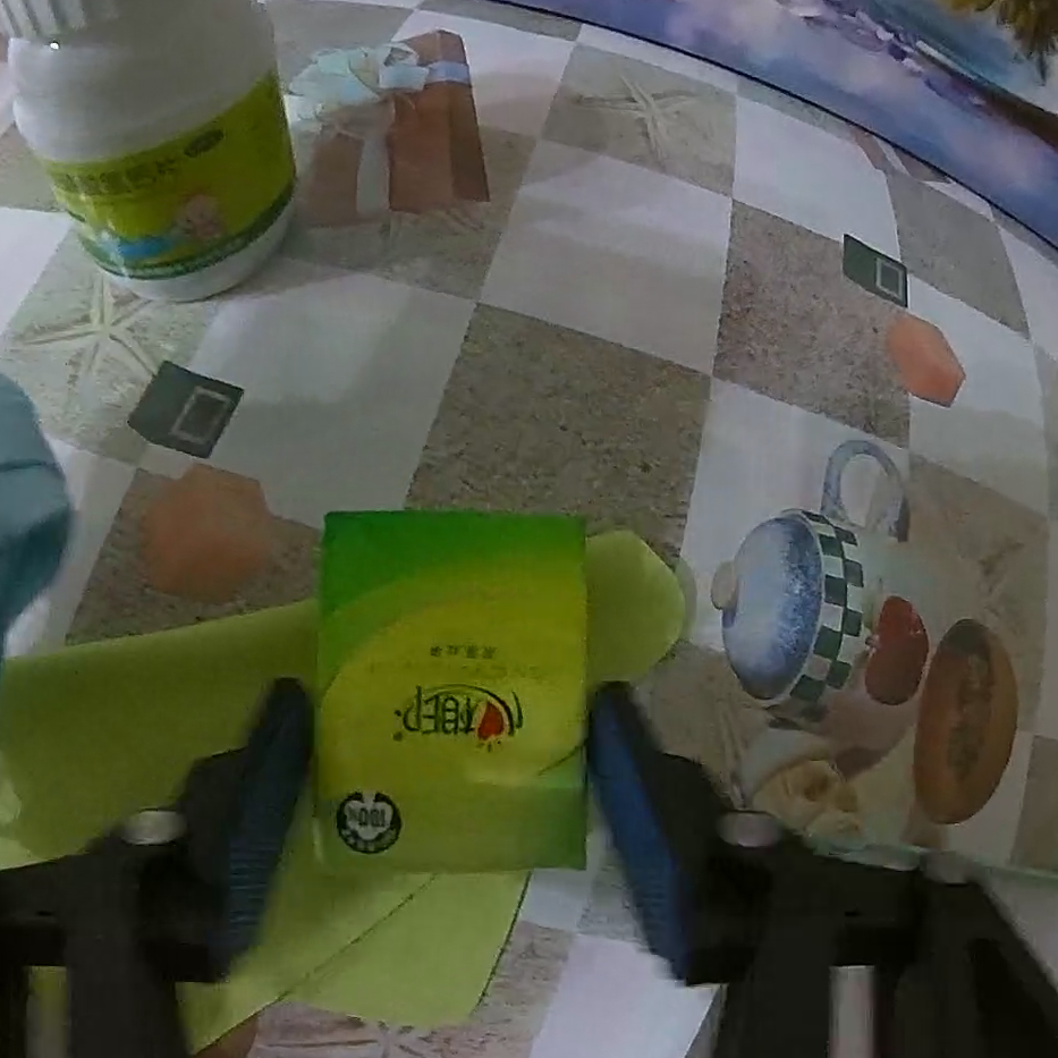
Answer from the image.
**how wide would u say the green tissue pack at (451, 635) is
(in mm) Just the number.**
44

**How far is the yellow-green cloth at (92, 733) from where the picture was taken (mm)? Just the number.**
130

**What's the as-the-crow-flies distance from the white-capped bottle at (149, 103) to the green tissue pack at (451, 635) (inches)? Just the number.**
4.4

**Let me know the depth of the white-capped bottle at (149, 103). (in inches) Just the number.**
4.2

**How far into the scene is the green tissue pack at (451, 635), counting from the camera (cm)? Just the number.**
11.4

